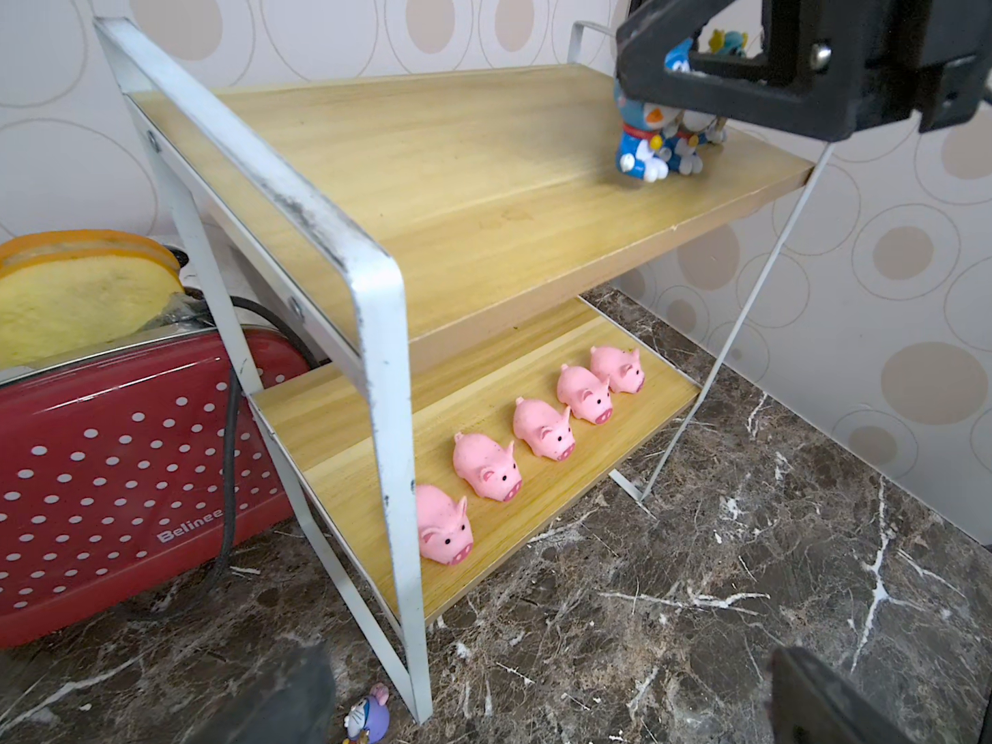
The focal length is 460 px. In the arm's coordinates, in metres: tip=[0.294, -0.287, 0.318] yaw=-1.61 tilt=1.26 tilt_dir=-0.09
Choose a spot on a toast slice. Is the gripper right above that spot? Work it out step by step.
Toast slice: at (74, 299)
Going straight down, the gripper lands: below the picture
Offset right in the picture: about -0.284 m
Offset up in the picture: about 0.216 m
Picture right, in the arm's axes = (cos(yaw), sin(yaw)) = (cos(-1.61), sin(-1.61)) = (-0.039, -0.999)
Picture up, in the arm's axes = (-sin(yaw), cos(yaw)) = (0.999, -0.039)
Move = offset right * picture right + offset up * picture up = -0.284 * (-0.039, -0.999) + 0.216 * (0.999, -0.039) = (0.227, 0.275) m
Goal = tip + move = (0.294, -0.287) + (0.227, 0.275) = (0.521, -0.012) m
Distance to move = sqrt(0.227^2 + 0.275^2) = 0.357 m
Lined up (within 0.02 m)? 0.357 >= 0.02, so no
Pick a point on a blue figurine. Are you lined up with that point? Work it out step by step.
Blue figurine: at (635, 141)
Going straight down, the gripper lands: below the picture
Offset right in the picture: about 0.030 m
Offset up in the picture: about 0.173 m
Picture right, in the arm's axes = (cos(yaw), sin(yaw)) = (cos(-1.61), sin(-1.61)) = (-0.039, -0.999)
Picture up, in the arm's axes = (-sin(yaw), cos(yaw)) = (0.999, -0.039)
Move = offset right * picture right + offset up * picture up = 0.030 * (-0.039, -0.999) + 0.173 * (0.999, -0.039) = (0.172, -0.037) m
Goal = tip + move = (0.294, -0.287) + (0.172, -0.037) = (0.466, -0.324) m
Distance to move = sqrt(0.172^2 + (-0.037)^2) = 0.176 m
Lined up (within 0.02 m)? 0.176 >= 0.02, so no
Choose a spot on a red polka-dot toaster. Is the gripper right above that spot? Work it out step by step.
Red polka-dot toaster: at (74, 482)
Going straight down, the gripper lands: below the picture
Offset right in the picture: about -0.278 m
Offset up in the picture: about 0.144 m
Picture right, in the arm's axes = (cos(yaw), sin(yaw)) = (cos(-1.61), sin(-1.61)) = (-0.039, -0.999)
Picture up, in the arm's axes = (-sin(yaw), cos(yaw)) = (0.999, -0.039)
Move = offset right * picture right + offset up * picture up = -0.278 * (-0.039, -0.999) + 0.144 * (0.999, -0.039) = (0.155, 0.272) m
Goal = tip + move = (0.294, -0.287) + (0.155, 0.272) = (0.449, -0.015) m
Distance to move = sqrt(0.155^2 + 0.272^2) = 0.313 m
Lined up (within 0.02 m)? 0.313 >= 0.02, so no
